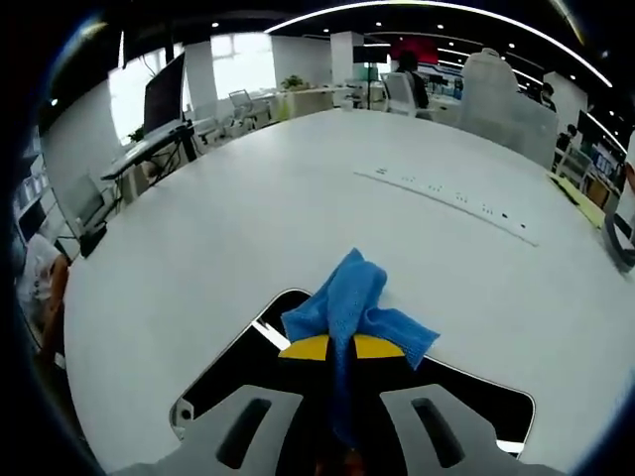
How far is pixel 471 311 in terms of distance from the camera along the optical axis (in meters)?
0.135

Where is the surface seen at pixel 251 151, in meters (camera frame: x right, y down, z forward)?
(-0.187, -0.218, 0.433)

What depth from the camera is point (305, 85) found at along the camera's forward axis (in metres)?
2.981

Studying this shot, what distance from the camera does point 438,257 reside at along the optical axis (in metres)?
0.179

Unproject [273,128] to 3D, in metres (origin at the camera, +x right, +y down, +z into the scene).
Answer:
(-0.190, -0.379, 0.595)

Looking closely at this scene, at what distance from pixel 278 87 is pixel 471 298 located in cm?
559.6

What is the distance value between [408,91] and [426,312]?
1871mm

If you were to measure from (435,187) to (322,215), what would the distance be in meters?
0.171

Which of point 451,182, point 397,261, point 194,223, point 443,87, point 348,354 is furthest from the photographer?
point 443,87

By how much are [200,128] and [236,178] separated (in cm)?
414.5

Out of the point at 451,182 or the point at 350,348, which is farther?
the point at 451,182

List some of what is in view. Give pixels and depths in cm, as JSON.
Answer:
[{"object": "blue cloth", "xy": [355, 302], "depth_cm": 11.9}]

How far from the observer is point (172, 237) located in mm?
223

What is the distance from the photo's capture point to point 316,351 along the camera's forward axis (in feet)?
0.286

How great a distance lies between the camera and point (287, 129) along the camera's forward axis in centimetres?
56.5

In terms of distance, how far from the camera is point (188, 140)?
54.1cm

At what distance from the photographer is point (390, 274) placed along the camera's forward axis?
0.169 m

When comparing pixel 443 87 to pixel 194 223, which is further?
pixel 443 87
